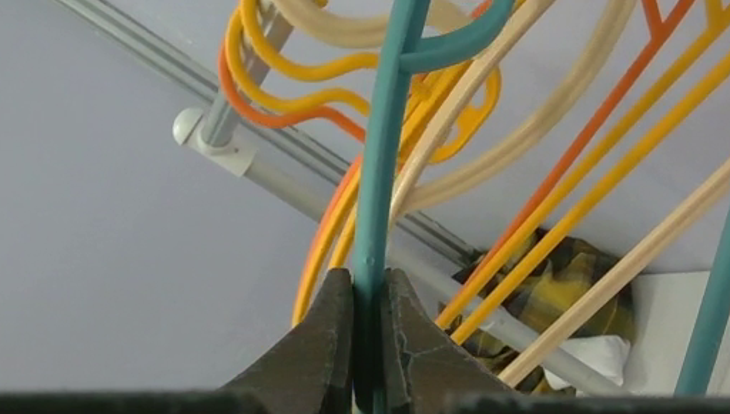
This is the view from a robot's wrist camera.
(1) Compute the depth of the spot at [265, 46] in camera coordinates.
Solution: About 244 millimeters.
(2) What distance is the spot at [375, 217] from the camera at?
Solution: About 128 millimeters.
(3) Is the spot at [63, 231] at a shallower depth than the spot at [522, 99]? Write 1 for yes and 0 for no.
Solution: 0
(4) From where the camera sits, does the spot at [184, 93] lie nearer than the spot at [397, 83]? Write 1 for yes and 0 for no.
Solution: 0
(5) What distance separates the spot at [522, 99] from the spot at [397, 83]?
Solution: About 507 millimeters.
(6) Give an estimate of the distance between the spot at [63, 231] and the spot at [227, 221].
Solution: About 210 millimeters.
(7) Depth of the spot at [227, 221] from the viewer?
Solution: About 878 millimeters.
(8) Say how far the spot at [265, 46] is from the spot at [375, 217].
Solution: About 139 millimeters.
